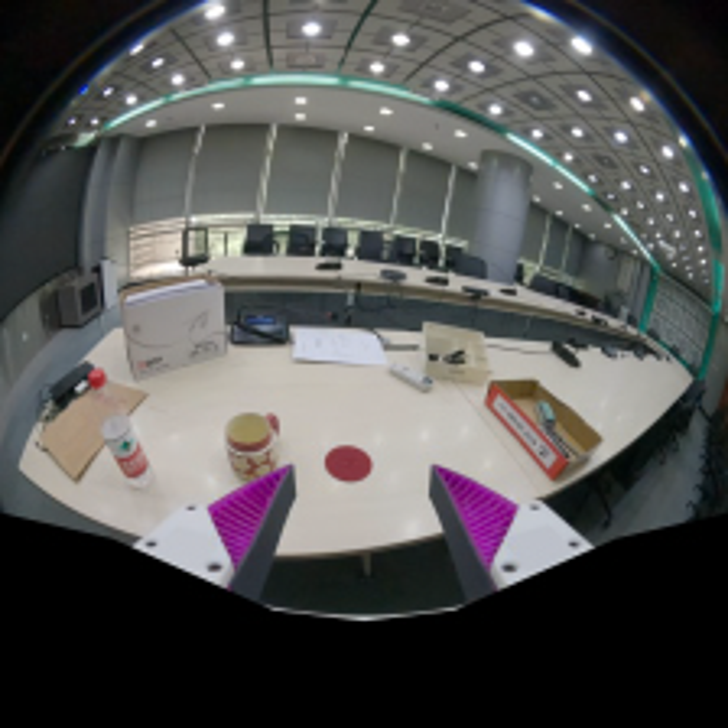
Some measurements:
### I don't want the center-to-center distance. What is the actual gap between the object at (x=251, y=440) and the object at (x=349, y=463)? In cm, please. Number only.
9.6

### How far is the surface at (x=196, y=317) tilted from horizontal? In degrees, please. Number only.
90

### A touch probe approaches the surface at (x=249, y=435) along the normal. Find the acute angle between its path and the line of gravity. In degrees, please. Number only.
3

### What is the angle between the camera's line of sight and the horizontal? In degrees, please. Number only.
28

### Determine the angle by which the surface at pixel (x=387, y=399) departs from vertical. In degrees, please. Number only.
90

